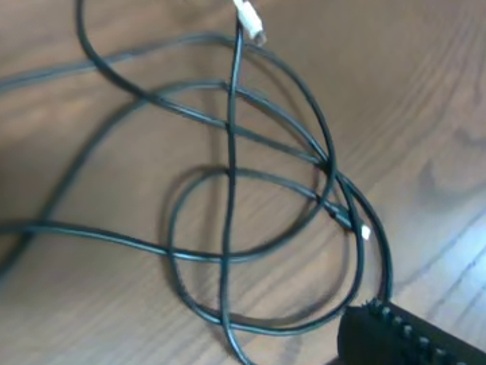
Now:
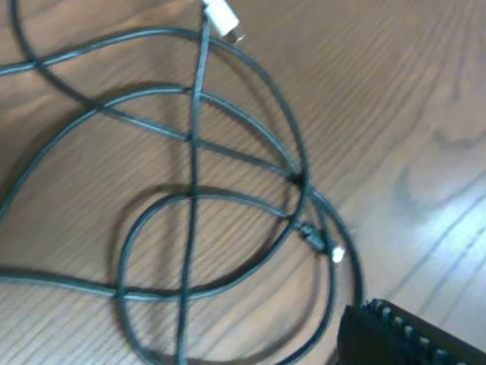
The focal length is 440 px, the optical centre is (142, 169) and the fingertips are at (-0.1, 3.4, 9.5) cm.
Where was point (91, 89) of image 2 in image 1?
[144, 85]
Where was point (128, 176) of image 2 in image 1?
[176, 156]
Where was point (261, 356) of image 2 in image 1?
[296, 316]
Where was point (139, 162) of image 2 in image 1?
[185, 145]
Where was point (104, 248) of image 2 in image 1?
[156, 214]
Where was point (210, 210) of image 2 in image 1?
[247, 188]
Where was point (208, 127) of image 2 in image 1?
[244, 119]
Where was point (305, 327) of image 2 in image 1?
[336, 295]
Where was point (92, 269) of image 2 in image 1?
[146, 231]
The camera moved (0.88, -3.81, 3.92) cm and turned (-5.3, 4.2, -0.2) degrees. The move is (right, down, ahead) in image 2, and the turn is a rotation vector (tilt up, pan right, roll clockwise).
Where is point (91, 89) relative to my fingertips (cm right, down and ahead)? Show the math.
Same point in image 1: (144, 85)
Lens distortion: small
With the camera's turn undone = (144, 85) rotated by (5.3, -4.2, 0.2) degrees = (112, 42)
Parallax in y = 42 − 89 = -47 px
Pixels from centre = 42 − 169 = -127 px
Depth = (focal length × move down − pixels from centre × move ahead) / parallax = (440 × (-3.81) − (-127) × 3.92) / (-47) = (-1676.4 − (-497.84)) / (-47) = -1178.56 / (-47) = 25.1 cm
Right of the camera = (x − centre x) × depth / focal length = (91 − 142) × 25.1 / 440 = -2.9 cm
Down from the camera = (y − centre y) × depth / focal length = (89 − 169) × 25.1 / 440 = -4.6 cm
Offset = (right, down, depth) − fingertips = (-2.9, -4.6, 25.1) − (-0.1, 3.4, 9.5) = (-2.8, -8.0, 15.6) cm
If I closed now, would that point be between the fingertips? no
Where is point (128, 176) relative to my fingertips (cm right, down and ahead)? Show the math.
Same point in image 1: (176, 156)
Lens distortion: small
With the camera's turn undone = (176, 156) rotated by (5.3, -4.2, 0.2) degrees = (144, 115)
Parallax in y = 115 − 176 = -61 px
Pixels from centre = 115 − 169 = -54 px
Depth = (focal length × move down − pixels from centre × move ahead) / parallax = (440 × (-3.81) − (-54) × 3.92) / (-61) = (-1676.4 − (-211.68)) / (-61) = -1464.72 / (-61) = 24.0 cm
Right of the camera = (x − centre x) × depth / focal length = (128 − 142) × 24.0 / 440 = -0.8 cm
Down from the camera = (y − centre y) × depth / focal length = (176 − 169) × 24.0 / 440 = 0.4 cm
Offset = (right, down, depth) − fingertips = (-0.8, 0.4, 24.0) − (-0.1, 3.4, 9.5) = (-0.7, -3.0, 14.5) cm
If I closed now, would that point be between the fingertips? no
